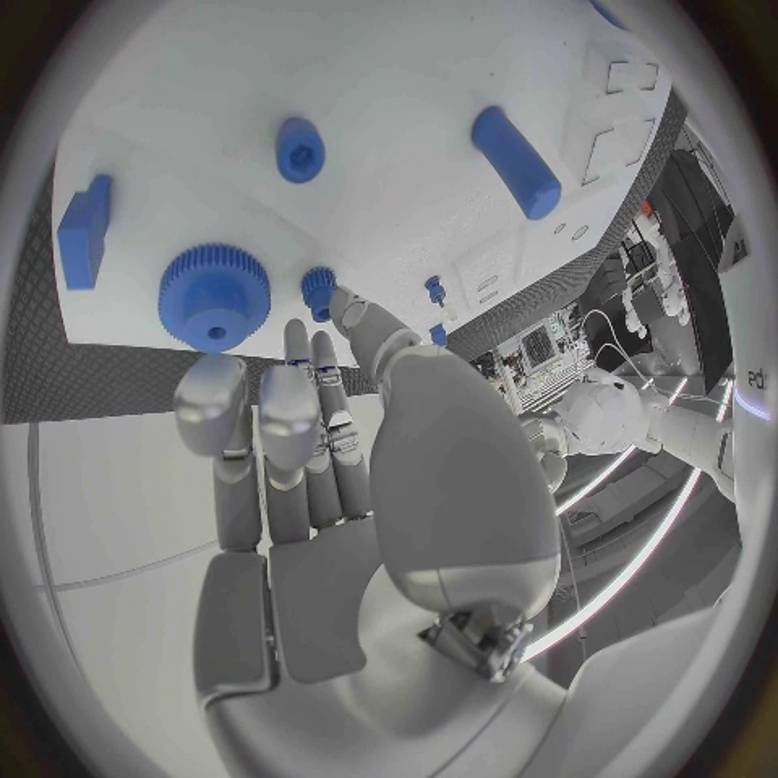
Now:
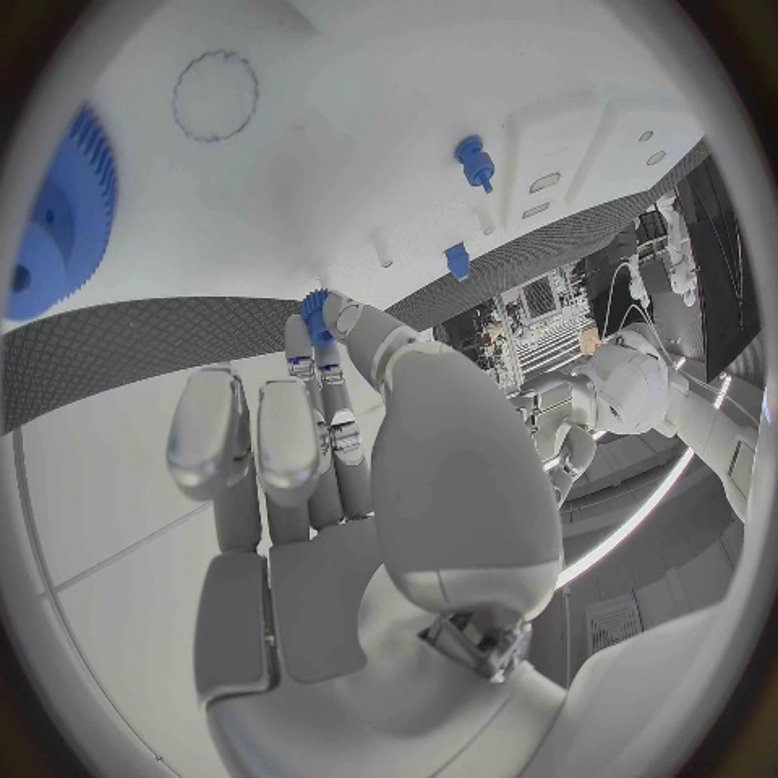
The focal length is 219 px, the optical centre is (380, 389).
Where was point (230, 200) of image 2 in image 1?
[310, 319]
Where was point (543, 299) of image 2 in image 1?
[542, 347]
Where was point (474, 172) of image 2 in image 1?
[434, 296]
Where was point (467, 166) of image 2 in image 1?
[428, 295]
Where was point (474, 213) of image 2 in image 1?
[443, 308]
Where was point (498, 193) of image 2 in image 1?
[456, 296]
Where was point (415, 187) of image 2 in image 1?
[402, 305]
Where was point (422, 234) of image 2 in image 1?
[410, 325]
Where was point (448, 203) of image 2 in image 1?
[424, 307]
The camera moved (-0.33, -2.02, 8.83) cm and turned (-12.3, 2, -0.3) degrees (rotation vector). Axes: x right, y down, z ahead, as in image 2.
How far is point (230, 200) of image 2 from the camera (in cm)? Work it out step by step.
Match in image 1: (310, 319)
Lens distortion: too large to triangulate
Depth by eye: about 5.8 cm
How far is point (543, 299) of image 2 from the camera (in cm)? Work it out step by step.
Match in image 1: (542, 347)
Lens distortion: too large to triangulate
Depth by eye: about 184.1 cm
